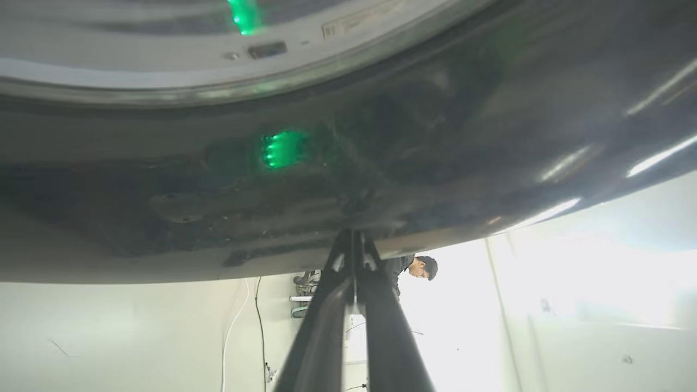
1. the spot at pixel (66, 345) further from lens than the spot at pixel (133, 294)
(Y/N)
N
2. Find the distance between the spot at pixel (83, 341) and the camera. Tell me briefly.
Roughly 39.5 centimeters from the viewpoint.
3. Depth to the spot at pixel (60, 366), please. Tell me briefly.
35.2 centimeters, roughly.
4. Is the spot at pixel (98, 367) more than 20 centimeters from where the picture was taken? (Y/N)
Y
